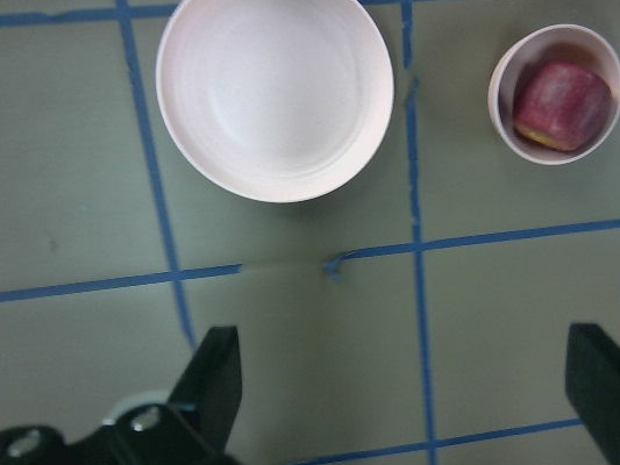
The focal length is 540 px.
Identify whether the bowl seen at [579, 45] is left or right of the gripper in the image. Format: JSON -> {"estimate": "right"}
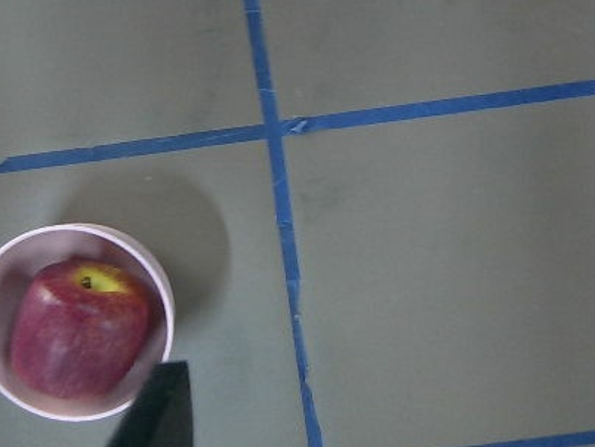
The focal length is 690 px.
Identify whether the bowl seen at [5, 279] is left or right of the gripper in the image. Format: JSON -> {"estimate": "left"}
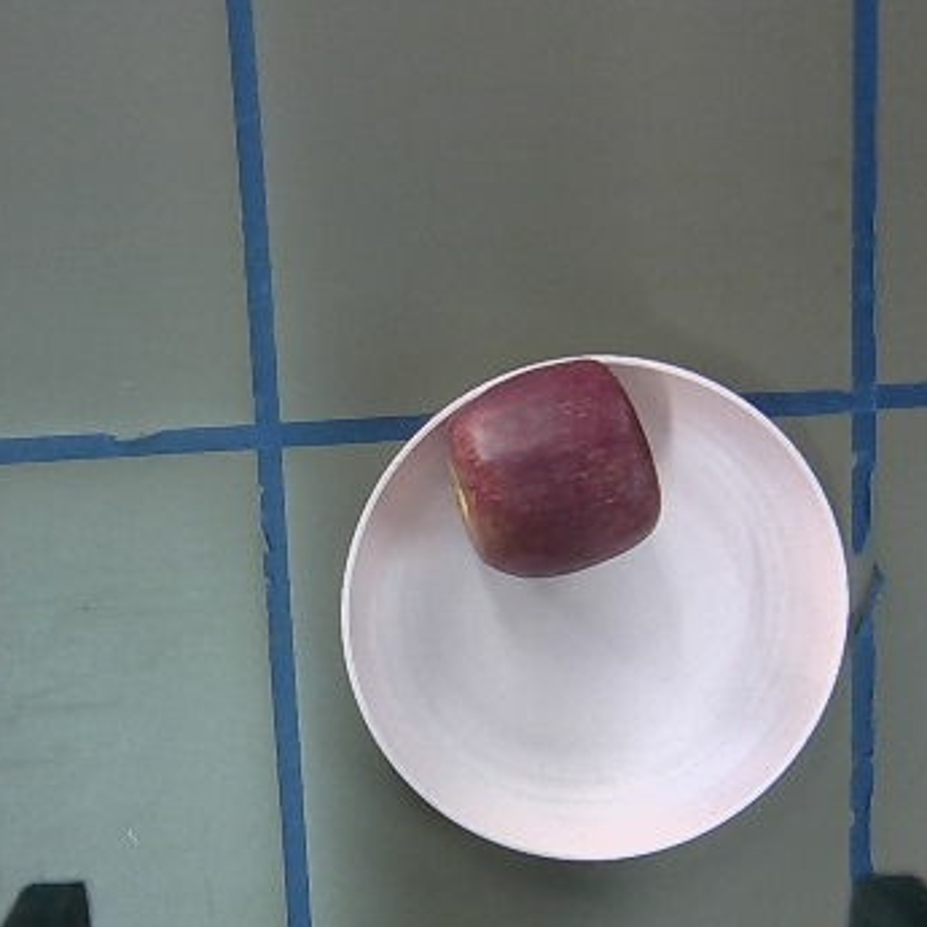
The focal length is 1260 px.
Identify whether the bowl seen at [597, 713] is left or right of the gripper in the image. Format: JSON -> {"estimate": "right"}
